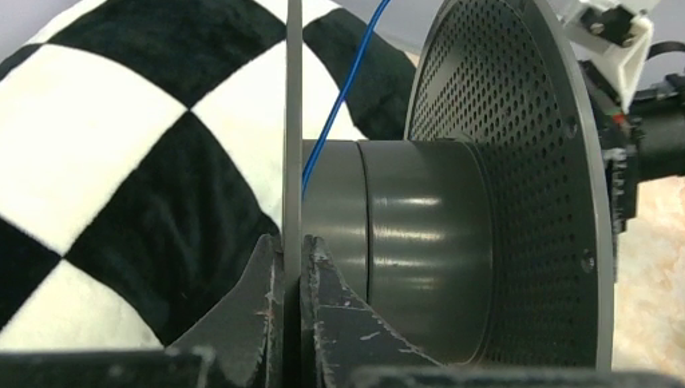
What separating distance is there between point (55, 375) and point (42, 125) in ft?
1.440

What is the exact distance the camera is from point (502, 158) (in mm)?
169

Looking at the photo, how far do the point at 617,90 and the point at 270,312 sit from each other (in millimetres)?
297

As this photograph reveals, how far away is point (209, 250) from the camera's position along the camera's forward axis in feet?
1.447

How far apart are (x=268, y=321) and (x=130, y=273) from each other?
34.5cm

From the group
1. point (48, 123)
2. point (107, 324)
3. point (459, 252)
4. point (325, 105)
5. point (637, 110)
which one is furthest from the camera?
point (325, 105)

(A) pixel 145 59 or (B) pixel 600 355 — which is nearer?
(B) pixel 600 355

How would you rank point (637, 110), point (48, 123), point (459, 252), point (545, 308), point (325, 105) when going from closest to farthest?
1. point (545, 308)
2. point (459, 252)
3. point (637, 110)
4. point (48, 123)
5. point (325, 105)

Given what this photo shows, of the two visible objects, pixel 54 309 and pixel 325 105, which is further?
pixel 325 105

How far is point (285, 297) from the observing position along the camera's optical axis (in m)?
0.102

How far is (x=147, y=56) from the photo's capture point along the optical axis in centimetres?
45.7

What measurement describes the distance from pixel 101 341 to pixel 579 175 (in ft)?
1.138

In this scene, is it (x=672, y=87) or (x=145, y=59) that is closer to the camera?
(x=672, y=87)

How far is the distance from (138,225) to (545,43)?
13.02 inches

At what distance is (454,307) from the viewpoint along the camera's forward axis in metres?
0.181

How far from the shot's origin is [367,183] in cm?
17.9

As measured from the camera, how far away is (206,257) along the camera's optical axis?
43.9cm

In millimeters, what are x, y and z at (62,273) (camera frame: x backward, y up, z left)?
(-373, -53, 187)

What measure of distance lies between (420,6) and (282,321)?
0.799 m

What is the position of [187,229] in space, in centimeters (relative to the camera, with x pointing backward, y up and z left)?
(-43.0, -2.7, 11.7)

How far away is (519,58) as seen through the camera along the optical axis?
15.6 centimetres

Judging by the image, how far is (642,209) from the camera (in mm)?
684

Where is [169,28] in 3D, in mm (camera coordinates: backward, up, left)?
(-481, 142, 149)
